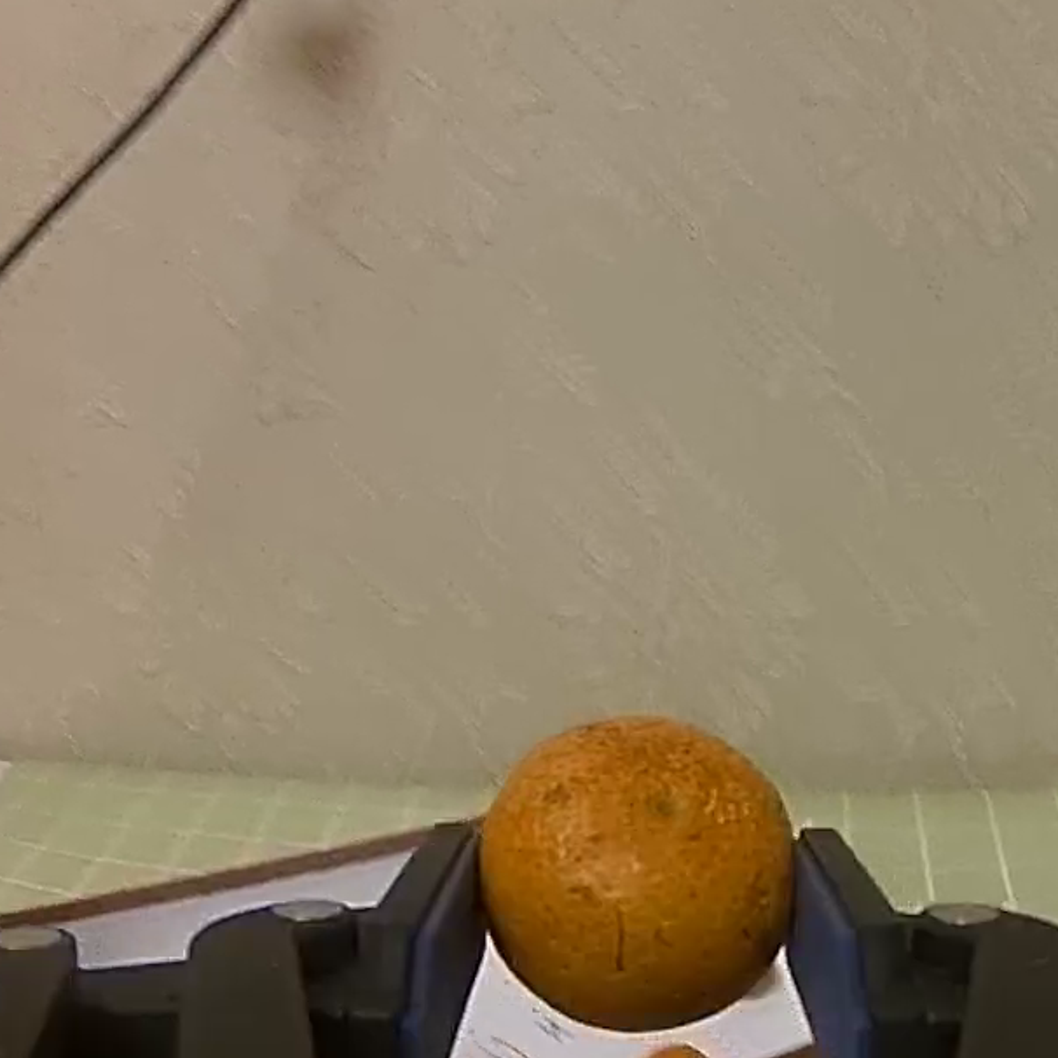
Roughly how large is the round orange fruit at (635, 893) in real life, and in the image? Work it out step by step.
True span: about 3.6 cm
Edge pixels: (635, 718), (635, 1029)
Span in the image = 1029 - 718 = 311 px
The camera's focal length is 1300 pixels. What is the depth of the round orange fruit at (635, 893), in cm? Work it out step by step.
Depth = focal length * true span / span in the image = 1300 * 3.6 / 311 = 15.0 cm
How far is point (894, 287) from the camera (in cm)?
63.4
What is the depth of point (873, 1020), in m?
0.105
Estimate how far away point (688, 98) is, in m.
0.617
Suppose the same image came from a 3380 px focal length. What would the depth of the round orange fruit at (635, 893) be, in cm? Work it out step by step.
Depth = focal length * true span / span in the image = 3380 * 3.6 / 311 = 39.1 cm
